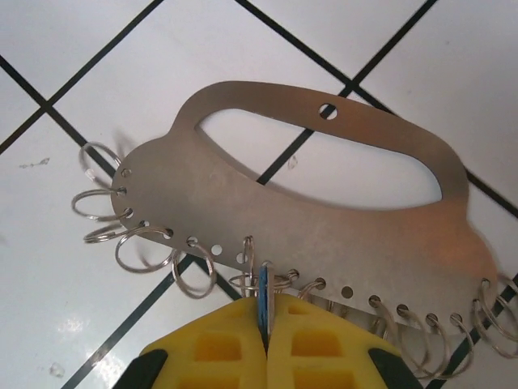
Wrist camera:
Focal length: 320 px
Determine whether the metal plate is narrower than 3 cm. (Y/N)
N

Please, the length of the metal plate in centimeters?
The length of the metal plate is about 14.3 cm.

